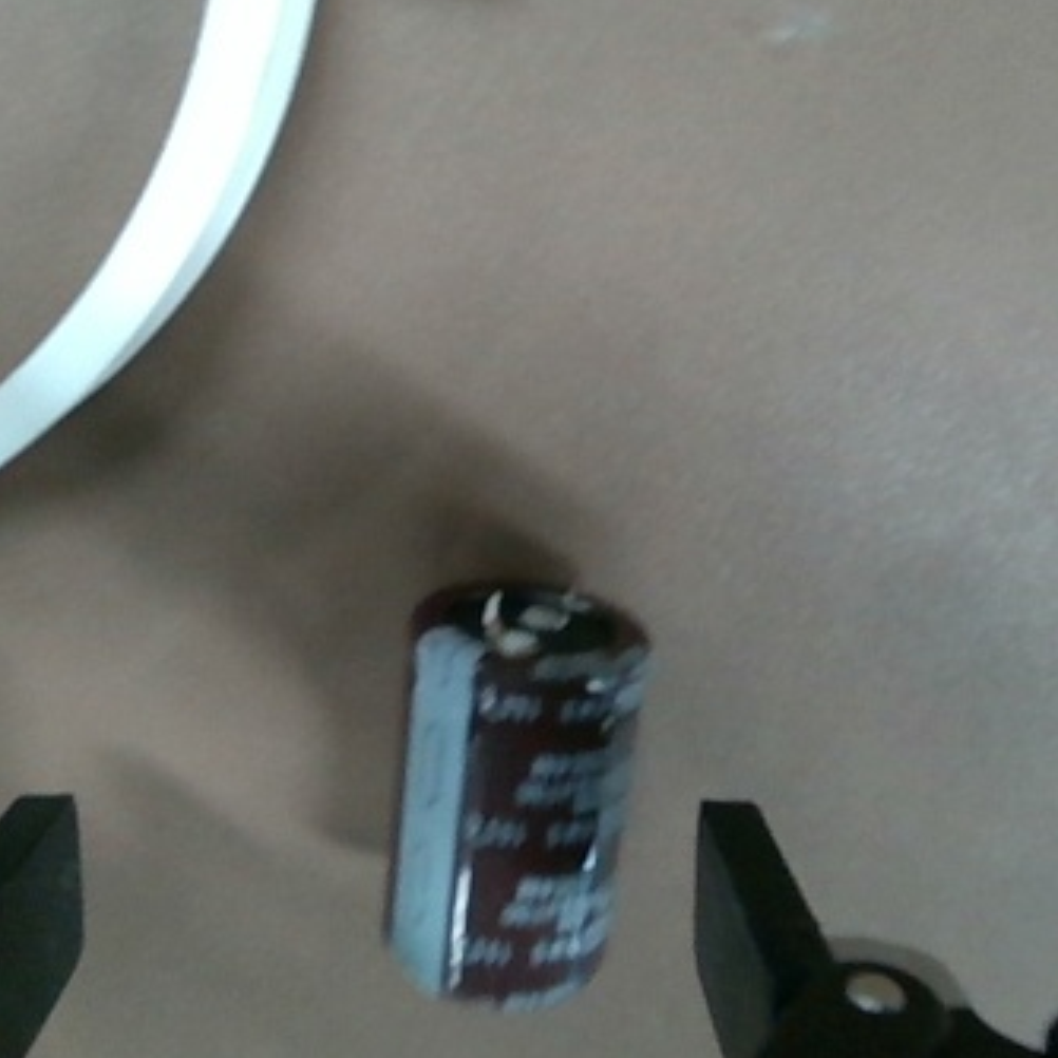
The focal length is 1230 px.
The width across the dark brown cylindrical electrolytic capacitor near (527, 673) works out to 28 millimeters.
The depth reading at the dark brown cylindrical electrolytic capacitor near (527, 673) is 145 millimeters.
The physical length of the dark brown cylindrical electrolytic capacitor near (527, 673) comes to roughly 52 millimeters.
